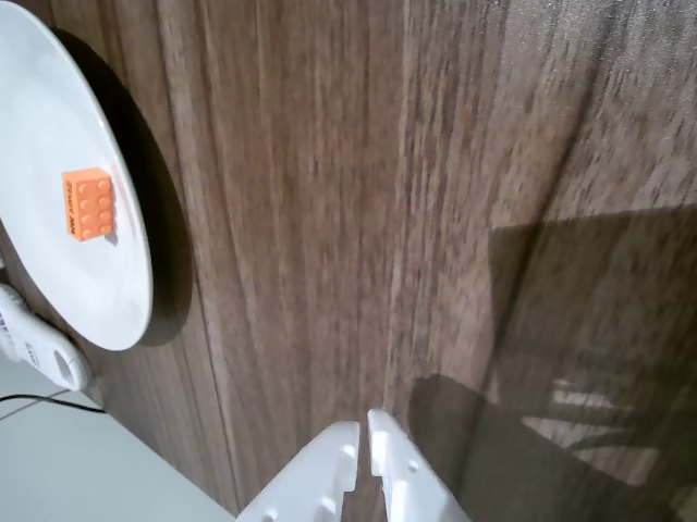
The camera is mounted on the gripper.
From end to end, how long is the lego block in millimetres?
35

What's the range from the camera to the lego block in millimetres?
192

Estimate how far from the lens the plate is. Measure in millimetres.
216

